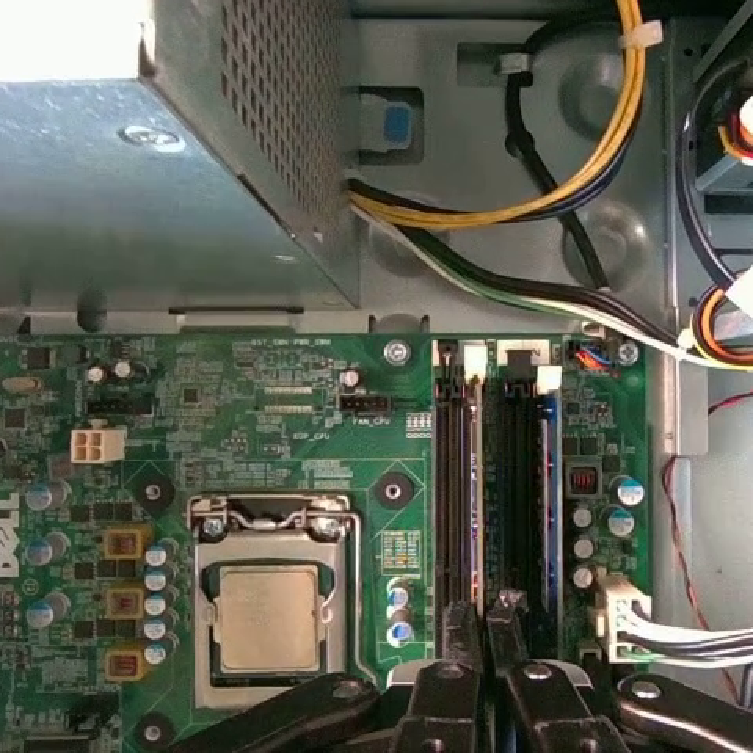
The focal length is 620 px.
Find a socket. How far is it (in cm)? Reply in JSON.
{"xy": [265, 603], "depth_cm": 18.9}
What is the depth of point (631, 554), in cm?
19.1
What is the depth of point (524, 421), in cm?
18.4
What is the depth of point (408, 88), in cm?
21.0
